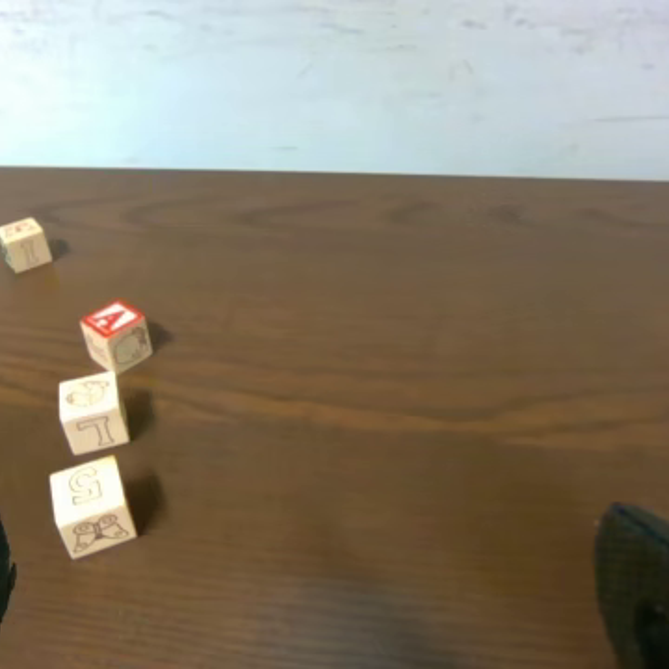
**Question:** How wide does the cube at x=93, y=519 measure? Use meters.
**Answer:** 0.030 meters or so.

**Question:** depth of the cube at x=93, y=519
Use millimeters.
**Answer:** Around 263 millimeters.

